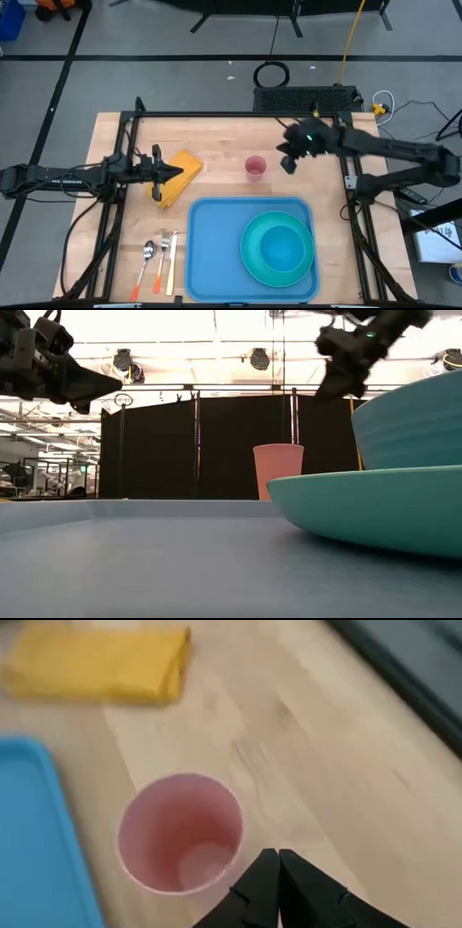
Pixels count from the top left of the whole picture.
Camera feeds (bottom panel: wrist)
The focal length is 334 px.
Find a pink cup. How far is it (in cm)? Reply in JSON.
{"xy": [181, 833], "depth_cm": 26.6}
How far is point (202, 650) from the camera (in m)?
0.426
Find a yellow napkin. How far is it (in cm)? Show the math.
Position in the image: (98, 664)
Endpoints: (4, 660), (186, 666)
Size in the image = √((186 − 4)² + (666 − 660)²) = 182 px
Physical size ≈ 23.3 cm
Depth = focal length × physical size ÷ size in the image = 334 × 23.3 ÷ 182 = 42.8 cm
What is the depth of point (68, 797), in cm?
34.2
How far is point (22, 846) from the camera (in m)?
0.321
